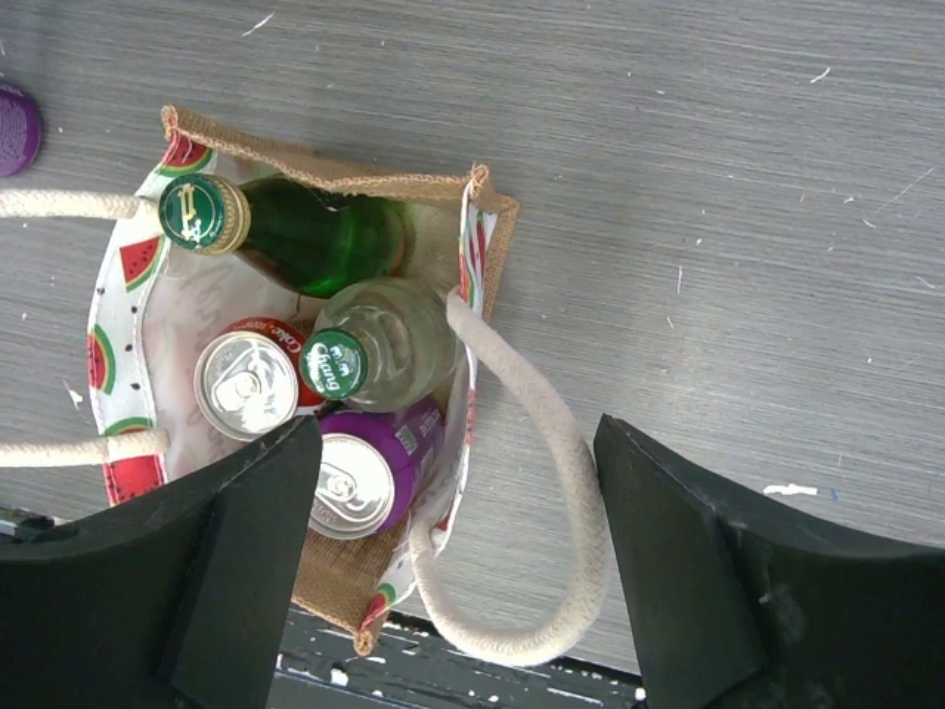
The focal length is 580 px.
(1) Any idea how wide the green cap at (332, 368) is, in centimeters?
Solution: 2.5 centimeters
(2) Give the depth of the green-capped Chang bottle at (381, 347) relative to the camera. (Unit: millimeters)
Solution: 236 millimeters
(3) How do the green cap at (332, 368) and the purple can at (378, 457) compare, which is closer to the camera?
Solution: The green cap
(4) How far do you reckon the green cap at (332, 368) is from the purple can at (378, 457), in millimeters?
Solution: 73 millimeters
